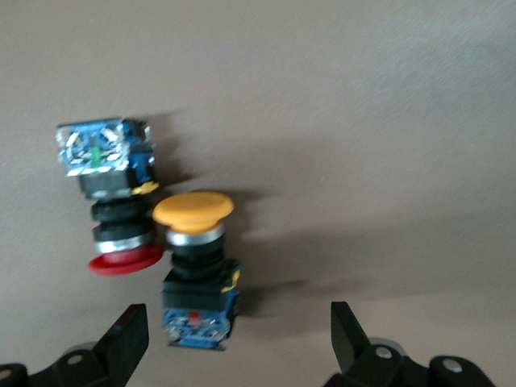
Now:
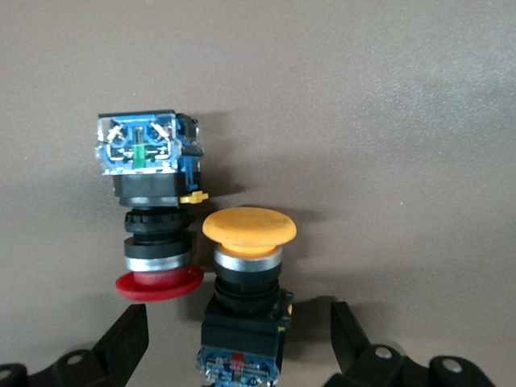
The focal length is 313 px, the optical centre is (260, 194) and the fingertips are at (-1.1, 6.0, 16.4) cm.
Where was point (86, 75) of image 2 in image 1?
[46, 89]
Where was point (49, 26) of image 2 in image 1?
[8, 46]
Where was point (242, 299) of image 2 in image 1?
[192, 267]
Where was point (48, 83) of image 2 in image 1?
[14, 97]
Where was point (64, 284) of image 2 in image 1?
[50, 269]
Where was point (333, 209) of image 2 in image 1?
[269, 188]
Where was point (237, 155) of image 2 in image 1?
[183, 148]
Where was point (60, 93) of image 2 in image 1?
[26, 105]
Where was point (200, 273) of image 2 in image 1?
[161, 249]
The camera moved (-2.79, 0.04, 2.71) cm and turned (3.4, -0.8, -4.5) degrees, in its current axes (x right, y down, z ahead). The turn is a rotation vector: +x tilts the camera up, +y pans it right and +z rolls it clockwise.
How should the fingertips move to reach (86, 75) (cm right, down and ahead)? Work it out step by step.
In image 1: (46, 89)
Lens distortion: small
With the camera's turn undone = (46, 89) rotated by (-3.4, 0.8, 4.5) degrees = (64, 94)
Parallax in x = 64 - 86 = -22 px
Pixels from centre = 64 - 260 = -196 px
Depth = (focal length × move right - pixels from centre × move ahead) / parallax = (313 × (-2.79) - (-196) × 2.71) / (-22) = (-873.27 - (-531.16)) / (-22) = -342.11 / (-22) = 15.6 cm
Right of the camera = (x - centre x) × depth / focal length = (86 - 260) × 15.6 / 313 = -8.7 cm
Down from the camera = (y - centre y) × depth / focal length = (75 - 194) × 15.6 / 313 = -5.9 cm
Offset = (right, down, depth) - fingertips = (-8.7, -5.9, 15.6) - (-1.1, 6.0, 16.4) = (-7.6, -11.9, -0.8) cm
Between the fingers? no
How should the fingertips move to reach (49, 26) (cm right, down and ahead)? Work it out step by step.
In image 1: (8, 46)
Lens distortion: small
With the camera's turn undone = (8, 46) rotated by (-3.4, 0.8, 4.5) degrees = (33, 51)
Parallax in y = 51 - 26 = 25 px
Pixels from centre = 51 - 194 = -143 px
Depth = (focal length × move down - pixels from centre × move ahead) / parallax = (313 × 0.04 - (-143) × 2.71) / 25 = (12.52 - (-387.53)) / 25 = 400.05 / 25 = 16.0 cm
Right of the camera ≈ -10.9 cm
Down from the camera ≈ -8.7 cm
Offset = (right, down, depth) - fingertips = (-10.9, -8.7, 16.0) - (-1.1, 6.0, 16.4) = (-9.8, -14.7, -0.4) cm
Between the fingers? no
